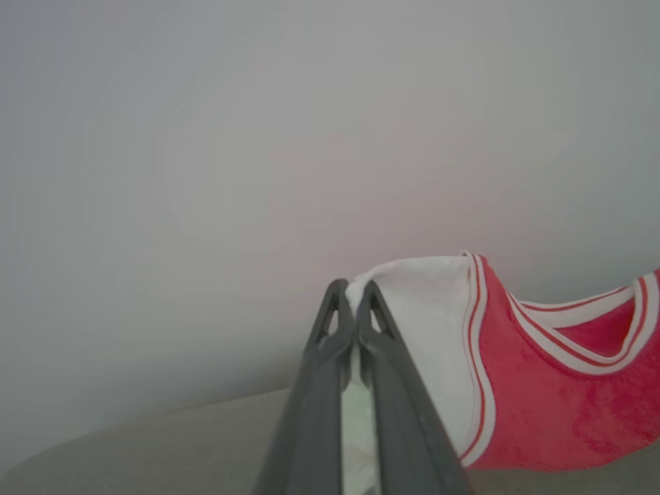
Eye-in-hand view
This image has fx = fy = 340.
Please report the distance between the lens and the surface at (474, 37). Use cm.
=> 25.2 centimeters.
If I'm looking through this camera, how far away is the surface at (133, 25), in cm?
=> 24.1 centimeters.
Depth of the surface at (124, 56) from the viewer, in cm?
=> 25.1 centimeters.
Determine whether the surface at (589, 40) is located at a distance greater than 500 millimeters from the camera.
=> No.
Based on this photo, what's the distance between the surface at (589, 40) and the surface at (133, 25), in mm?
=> 367 millimeters.
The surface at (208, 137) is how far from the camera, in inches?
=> 11.2 inches.
